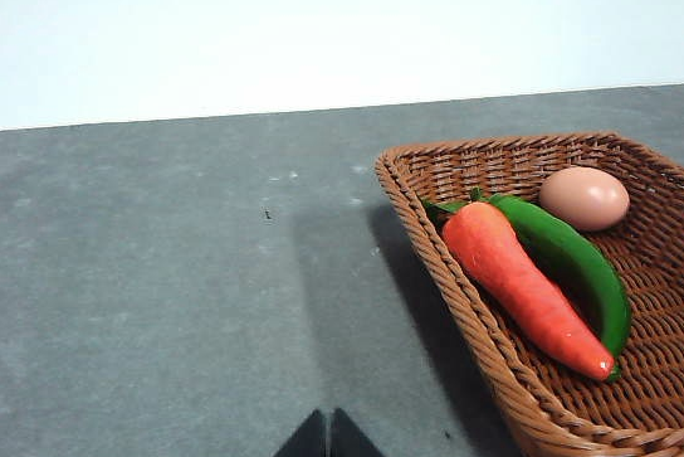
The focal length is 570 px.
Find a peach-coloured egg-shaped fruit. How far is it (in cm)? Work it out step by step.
Location: (584, 197)
Opposite edges: (551, 175), (621, 219)
Apparent size = √((621 − 551)² + (219 − 175)²) = 83 px
Actual size ≈ 5.6 cm
Distance from the camera = focal length × actual size / apparent size = 570 × 5.6 / 83 = 38.5 cm
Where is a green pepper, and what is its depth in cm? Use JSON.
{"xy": [577, 263], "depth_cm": 33.2}
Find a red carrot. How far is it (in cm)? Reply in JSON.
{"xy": [521, 288], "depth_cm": 30.7}
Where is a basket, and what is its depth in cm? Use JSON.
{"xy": [483, 350], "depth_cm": 23.2}
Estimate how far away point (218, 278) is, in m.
0.400
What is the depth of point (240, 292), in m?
0.384
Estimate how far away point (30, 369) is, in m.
0.326
